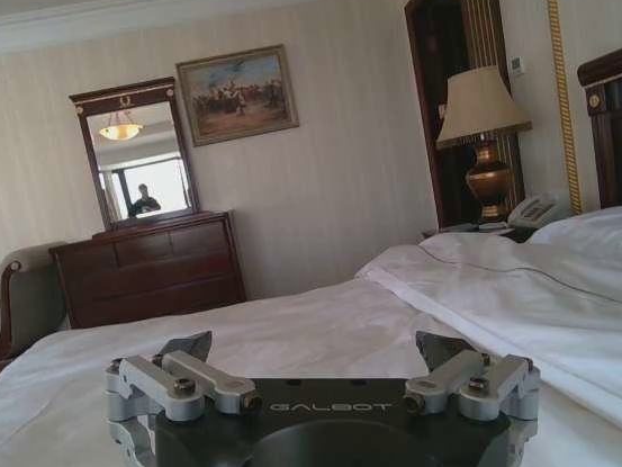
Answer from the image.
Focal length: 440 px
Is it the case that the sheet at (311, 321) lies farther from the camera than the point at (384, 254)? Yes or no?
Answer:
no
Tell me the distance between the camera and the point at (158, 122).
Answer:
3.12 m
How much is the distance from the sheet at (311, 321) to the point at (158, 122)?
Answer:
2.53 m
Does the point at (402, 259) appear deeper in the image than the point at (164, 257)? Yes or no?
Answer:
no
